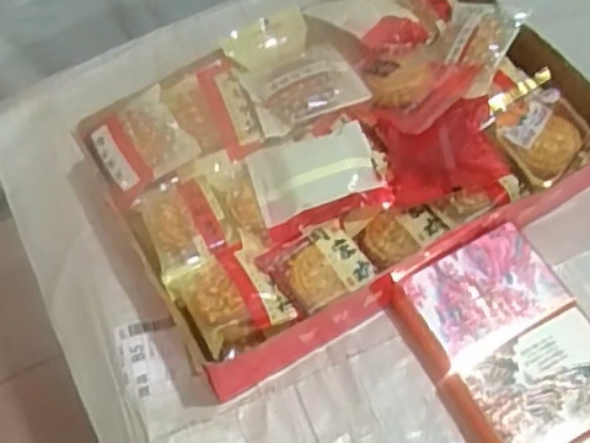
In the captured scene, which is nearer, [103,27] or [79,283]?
[79,283]

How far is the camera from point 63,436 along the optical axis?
54.43 inches

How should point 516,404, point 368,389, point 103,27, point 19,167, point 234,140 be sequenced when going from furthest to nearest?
point 103,27 > point 19,167 > point 234,140 > point 368,389 > point 516,404

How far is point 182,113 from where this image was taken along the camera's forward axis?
0.779 meters

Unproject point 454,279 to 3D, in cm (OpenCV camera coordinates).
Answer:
(14.7, 5.4, 67.2)

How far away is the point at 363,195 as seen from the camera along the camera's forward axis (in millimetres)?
728

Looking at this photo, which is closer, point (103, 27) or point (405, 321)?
point (405, 321)

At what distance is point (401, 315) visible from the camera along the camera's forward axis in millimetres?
711

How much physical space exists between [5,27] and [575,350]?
1124mm

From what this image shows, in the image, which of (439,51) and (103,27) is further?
(103,27)

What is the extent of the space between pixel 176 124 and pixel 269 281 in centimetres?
20.0

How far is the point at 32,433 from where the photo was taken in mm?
1405

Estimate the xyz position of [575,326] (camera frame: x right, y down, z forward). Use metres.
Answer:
(0.246, 0.092, 0.633)

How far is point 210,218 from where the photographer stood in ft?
2.418

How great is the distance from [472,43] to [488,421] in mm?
403

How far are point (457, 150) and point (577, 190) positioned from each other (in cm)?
15.3

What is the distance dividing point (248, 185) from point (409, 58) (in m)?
0.232

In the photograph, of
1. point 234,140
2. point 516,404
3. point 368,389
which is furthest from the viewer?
point 234,140

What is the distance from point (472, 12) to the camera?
2.677 ft

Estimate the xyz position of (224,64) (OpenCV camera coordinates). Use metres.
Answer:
(-0.078, -0.173, 0.815)

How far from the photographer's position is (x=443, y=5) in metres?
0.861

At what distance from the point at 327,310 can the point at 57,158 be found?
42.5 cm

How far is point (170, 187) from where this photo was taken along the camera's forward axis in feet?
2.500
